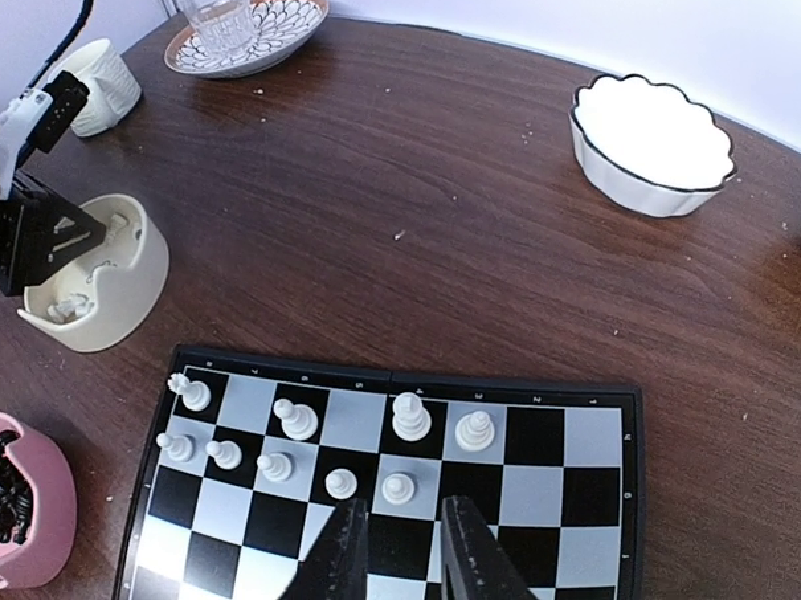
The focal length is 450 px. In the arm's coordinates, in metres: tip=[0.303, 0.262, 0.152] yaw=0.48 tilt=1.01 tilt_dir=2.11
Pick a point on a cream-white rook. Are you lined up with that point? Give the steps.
Cream-white rook: pixel (412, 420)
Where the gripper would land, going straight down: (431, 533)
Error right in the picture ≈ -0.006 m
Error up in the picture ≈ 0.055 m
Picture right, in the arm's axes = (cos(yaw), sin(yaw)) = (cos(0.48), sin(0.48)) = (0.887, 0.462)
Picture up, in the arm's axes = (-sin(yaw), cos(yaw)) = (-0.462, 0.887)
Move = error right × picture right + error up × picture up = -0.006 × (0.887, 0.462) + 0.055 × (-0.462, 0.887) = (-0.031, 0.046) m
New position = tip + move = (0.303, 0.262) + (-0.031, 0.046) = (0.272, 0.308) m
Distance to move = √((-0.031)² + 0.046²) = 0.055 m
Lined up (within 0.02 m)? 0.055 ≥ 0.02, so no
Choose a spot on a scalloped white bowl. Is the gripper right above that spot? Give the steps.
Scalloped white bowl: pixel (653, 150)
Where the gripper would land, going straight down: (431, 533)
Error right in the picture ≈ 0.205 m
Error up in the picture ≈ 0.264 m
Picture right, in the arm's axes = (cos(yaw), sin(yaw)) = (cos(0.48), sin(0.48)) = (0.887, 0.462)
Picture up, in the arm's axes = (-sin(yaw), cos(yaw)) = (-0.462, 0.887)
Move = error right × picture right + error up × picture up = 0.205 × (0.887, 0.462) + 0.264 × (-0.462, 0.887) = (0.060, 0.329) m
New position = tip + move = (0.303, 0.262) + (0.060, 0.329) = (0.363, 0.591) m
Distance to move = √(0.060² + 0.329²) = 0.334 m
Lined up (within 0.02 m)? 0.334 ≥ 0.02, so no
